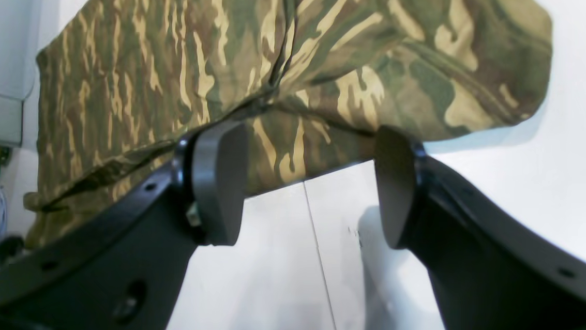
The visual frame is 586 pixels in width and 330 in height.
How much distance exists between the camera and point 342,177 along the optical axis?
223 millimetres

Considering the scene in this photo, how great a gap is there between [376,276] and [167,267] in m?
0.162

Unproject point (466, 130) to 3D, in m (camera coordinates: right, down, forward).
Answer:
(0.110, -0.022, 0.174)

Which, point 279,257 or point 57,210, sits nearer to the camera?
point 279,257

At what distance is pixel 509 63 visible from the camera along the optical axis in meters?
0.165

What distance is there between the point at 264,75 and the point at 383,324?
0.721ft

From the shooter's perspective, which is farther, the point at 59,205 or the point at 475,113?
the point at 59,205

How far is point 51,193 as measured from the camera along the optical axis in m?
0.508

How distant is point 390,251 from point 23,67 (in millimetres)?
859

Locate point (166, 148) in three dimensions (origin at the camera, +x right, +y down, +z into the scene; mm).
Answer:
(-148, -19, 340)

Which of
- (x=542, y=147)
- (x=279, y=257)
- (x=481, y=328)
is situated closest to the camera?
(x=481, y=328)

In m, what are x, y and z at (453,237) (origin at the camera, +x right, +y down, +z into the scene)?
(0.040, 0.018, 0.068)

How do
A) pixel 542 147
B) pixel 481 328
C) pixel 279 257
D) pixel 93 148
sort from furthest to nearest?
pixel 93 148, pixel 279 257, pixel 542 147, pixel 481 328

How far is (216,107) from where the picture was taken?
286 mm

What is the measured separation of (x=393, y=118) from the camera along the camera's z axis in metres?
0.193

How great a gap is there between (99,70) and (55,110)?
0.165 m

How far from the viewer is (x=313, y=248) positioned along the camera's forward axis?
0.229 meters

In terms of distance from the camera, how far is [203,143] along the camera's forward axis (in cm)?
8.7

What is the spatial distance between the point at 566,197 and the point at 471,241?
140 mm

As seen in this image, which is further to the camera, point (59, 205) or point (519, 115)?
point (59, 205)

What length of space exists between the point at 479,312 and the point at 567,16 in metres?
0.195

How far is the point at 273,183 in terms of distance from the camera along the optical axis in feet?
0.843

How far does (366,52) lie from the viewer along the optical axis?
0.212 metres
